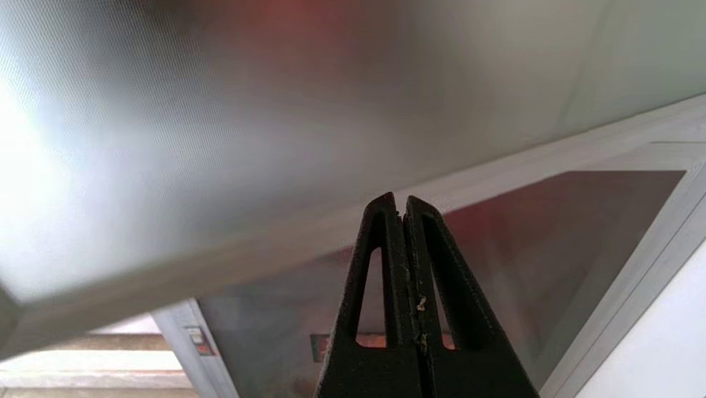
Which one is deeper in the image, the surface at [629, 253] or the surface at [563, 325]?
The surface at [563, 325] is farther.
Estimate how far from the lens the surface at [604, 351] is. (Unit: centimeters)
68.6 cm, roughly.
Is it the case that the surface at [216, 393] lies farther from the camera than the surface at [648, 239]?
yes
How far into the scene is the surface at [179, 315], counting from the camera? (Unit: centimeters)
Close to 60.0 cm.
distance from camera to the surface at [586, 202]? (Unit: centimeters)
The surface at [586, 202] sits about 46.1 cm away.
